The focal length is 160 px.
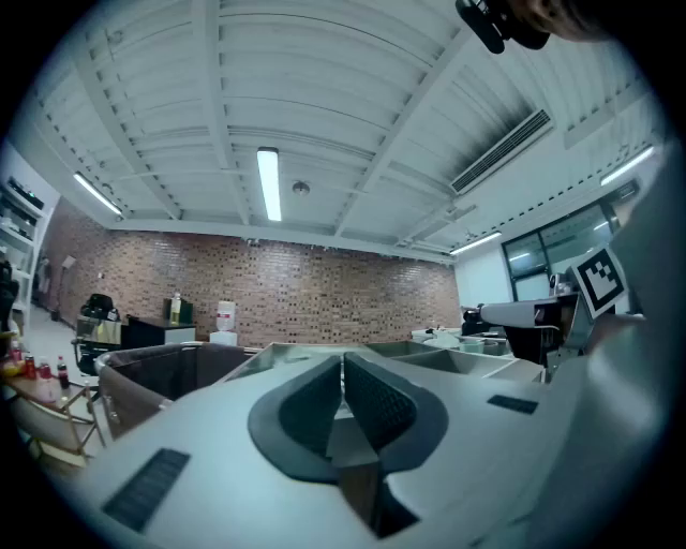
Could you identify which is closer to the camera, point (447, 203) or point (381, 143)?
point (381, 143)

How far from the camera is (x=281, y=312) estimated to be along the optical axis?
3.244m

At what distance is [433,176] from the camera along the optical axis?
7.303 ft

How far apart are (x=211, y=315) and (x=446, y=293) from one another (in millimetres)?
6052

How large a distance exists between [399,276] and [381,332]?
4.921 ft

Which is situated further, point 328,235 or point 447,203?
point 328,235

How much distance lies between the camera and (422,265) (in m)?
4.297

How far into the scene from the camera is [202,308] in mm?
2880

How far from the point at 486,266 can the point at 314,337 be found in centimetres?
565.3

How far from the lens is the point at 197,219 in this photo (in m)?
3.255

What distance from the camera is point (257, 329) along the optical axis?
3056 millimetres

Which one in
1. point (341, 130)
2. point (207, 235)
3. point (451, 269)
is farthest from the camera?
point (451, 269)

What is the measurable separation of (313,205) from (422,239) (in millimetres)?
2888

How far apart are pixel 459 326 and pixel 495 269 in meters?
2.178

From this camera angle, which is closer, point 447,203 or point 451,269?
point 447,203

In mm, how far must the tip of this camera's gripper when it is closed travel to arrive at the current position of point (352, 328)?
3574

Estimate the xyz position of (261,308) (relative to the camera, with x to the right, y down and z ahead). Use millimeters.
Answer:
(-1807, 785, 3176)

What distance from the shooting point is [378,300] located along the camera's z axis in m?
3.758

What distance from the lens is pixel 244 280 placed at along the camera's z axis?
3.241 meters

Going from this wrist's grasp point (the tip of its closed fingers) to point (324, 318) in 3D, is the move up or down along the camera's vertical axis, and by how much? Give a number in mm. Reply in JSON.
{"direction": "down", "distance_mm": 973}

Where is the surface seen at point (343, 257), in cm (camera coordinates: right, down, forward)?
(-5.2, -32.8, 384.2)

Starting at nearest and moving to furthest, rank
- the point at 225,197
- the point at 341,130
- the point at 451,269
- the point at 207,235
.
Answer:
the point at 341,130
the point at 225,197
the point at 207,235
the point at 451,269

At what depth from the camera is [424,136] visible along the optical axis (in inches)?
63.28

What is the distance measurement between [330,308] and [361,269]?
1.176 metres

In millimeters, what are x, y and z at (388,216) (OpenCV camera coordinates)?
(967, -1258, 3485)

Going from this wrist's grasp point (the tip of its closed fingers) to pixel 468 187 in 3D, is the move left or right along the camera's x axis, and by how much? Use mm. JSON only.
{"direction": "right", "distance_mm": 1904}

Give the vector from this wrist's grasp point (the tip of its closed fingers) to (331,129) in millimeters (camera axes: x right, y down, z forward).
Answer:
(-186, -1869, 1553)
